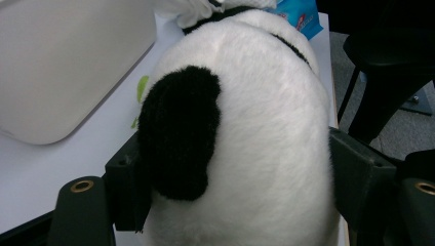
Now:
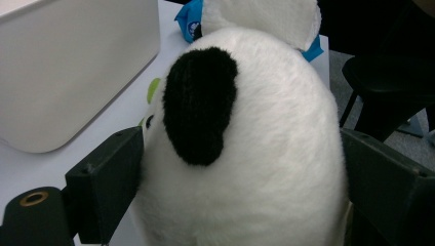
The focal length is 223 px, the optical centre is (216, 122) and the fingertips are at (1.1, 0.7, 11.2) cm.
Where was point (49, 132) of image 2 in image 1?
[51, 124]
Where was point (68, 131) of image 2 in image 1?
[69, 123]
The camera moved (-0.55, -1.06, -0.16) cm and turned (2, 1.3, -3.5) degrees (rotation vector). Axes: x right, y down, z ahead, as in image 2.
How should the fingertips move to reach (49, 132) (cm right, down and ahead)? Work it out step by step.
Same point in image 1: (51, 124)
Lens distortion: small
With the camera's turn undone = (51, 124) rotated by (-2, -1.3, 3.5) degrees = (43, 121)
Disparity in y = 121 - 132 = -11 px
Pixels from centre = 121 - 122 = -1 px
Depth = (focal length · move down - pixels from centre · move ahead) / disparity = (223 · (-1.06) - (-1) · (-0.16)) / (-11) = (-236.38 - 0.16) / (-11) = -236.54 / (-11) = 21.5 cm
Right of the camera ≈ -16.3 cm
Down from the camera ≈ 1.0 cm
Offset = (right, down, depth) - fingertips = (-16.3, 1.0, 21.5) - (1.1, 0.7, 11.2) = (-17.4, 0.3, 10.3) cm
Would the fingertips close on that exact spot? no
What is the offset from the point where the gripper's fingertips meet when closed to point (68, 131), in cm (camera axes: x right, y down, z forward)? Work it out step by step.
Same point in image 1: (69, 123)
Lens distortion: small
With the camera's turn undone = (69, 123) rotated by (-2, -1.3, 3.5) degrees = (62, 122)
Disparity in y = 122 - 131 = -9 px, too small to triangulate
Depth by eye ≈ 24.2 cm
Right of the camera ≈ -16.3 cm
Down from the camera ≈ 1.0 cm
Offset = (right, down, depth) - fingertips = (-16.3, 1.0, 24.2) - (1.1, 0.7, 11.2) = (-17.4, 0.3, 13.0) cm
Would the fingertips close on that exact spot? no
